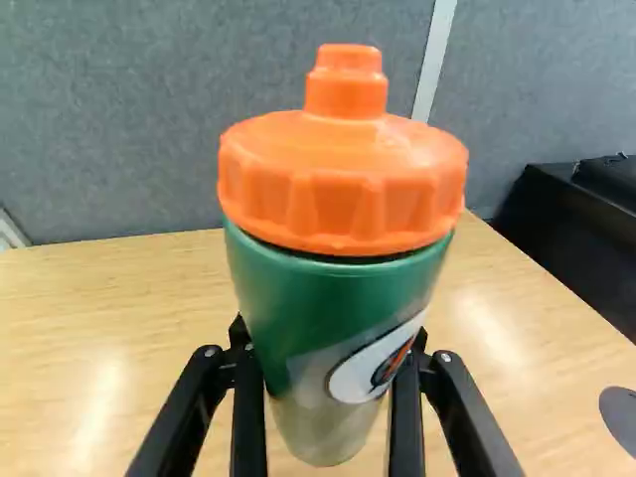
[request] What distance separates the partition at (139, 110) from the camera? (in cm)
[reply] about 38.3 centimeters
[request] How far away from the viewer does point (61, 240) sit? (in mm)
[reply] about 476 millimeters
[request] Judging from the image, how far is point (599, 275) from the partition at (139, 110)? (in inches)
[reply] about 37.0 inches
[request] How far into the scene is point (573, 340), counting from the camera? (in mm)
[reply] about 333 millimeters
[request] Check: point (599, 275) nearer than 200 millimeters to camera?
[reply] no
